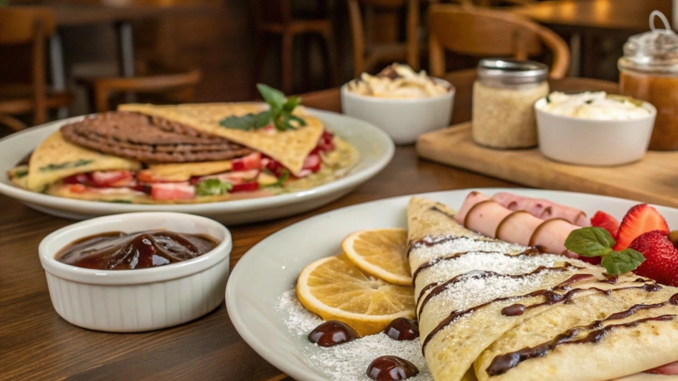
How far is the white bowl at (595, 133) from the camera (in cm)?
91.4
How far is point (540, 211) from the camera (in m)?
0.790
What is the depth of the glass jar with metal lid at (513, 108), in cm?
95.0
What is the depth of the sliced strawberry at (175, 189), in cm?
84.9
